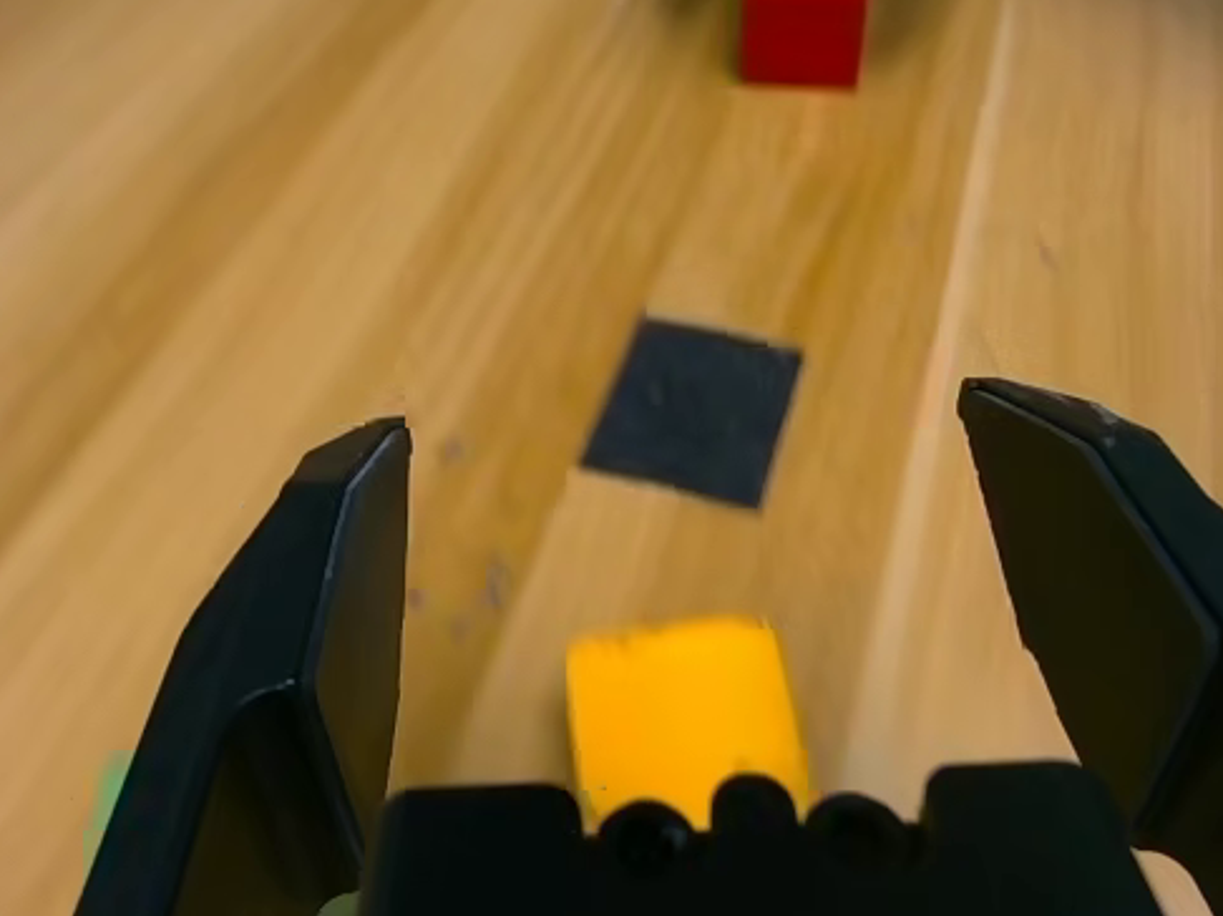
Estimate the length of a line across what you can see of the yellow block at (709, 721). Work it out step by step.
True size ≈ 4.0 cm
Edges: (572, 744), (793, 708)
Size in the image = √((793 − 572)² + (744 − 708)²) = 224 px
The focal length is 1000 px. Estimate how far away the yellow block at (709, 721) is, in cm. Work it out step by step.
Depth = focal length × true size ÷ size in the image = 1000 × 4.0 ÷ 224 = 17.9 cm
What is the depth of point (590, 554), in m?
0.248
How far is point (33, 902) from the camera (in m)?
0.209
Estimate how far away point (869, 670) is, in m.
0.225
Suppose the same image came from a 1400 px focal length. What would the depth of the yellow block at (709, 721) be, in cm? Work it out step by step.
Depth = focal length × true size ÷ size in the image = 1400 × 4.0 ÷ 224 = 25.0 cm
